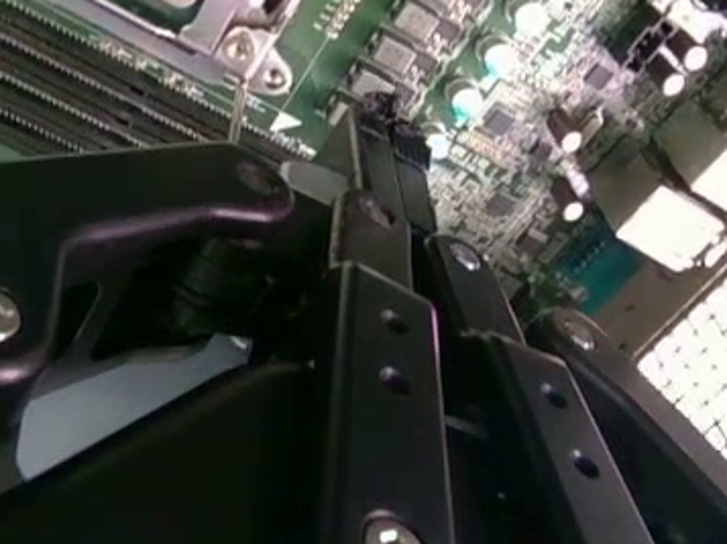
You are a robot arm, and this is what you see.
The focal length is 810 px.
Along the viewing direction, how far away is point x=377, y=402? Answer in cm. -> Close to 8.0 centimetres.
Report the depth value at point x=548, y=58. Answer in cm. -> Maybe 20.9 centimetres.
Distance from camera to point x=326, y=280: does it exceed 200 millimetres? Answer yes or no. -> no
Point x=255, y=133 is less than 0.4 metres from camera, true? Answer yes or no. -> yes
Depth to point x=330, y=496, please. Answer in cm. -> Around 6.8 centimetres.
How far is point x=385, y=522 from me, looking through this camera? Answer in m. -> That's 0.068 metres.
